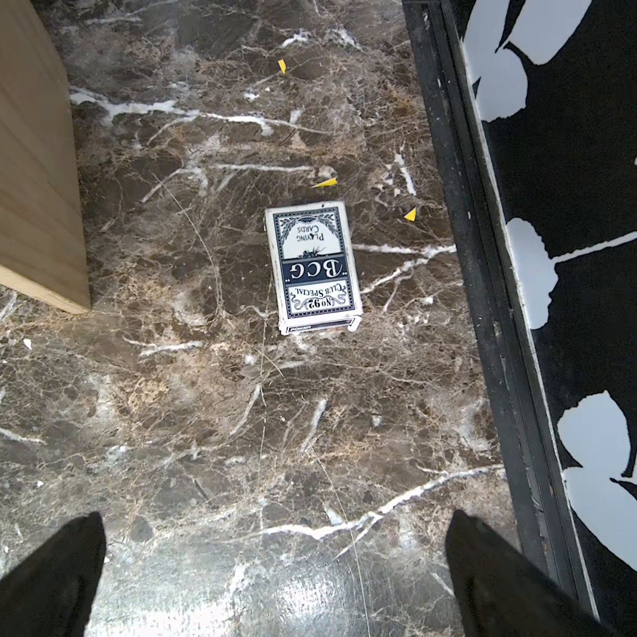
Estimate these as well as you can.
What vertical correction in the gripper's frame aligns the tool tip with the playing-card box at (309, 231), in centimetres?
Move 2.5 cm up.

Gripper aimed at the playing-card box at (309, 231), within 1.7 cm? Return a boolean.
false

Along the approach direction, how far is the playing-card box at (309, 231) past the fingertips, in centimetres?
22.5 cm ahead.

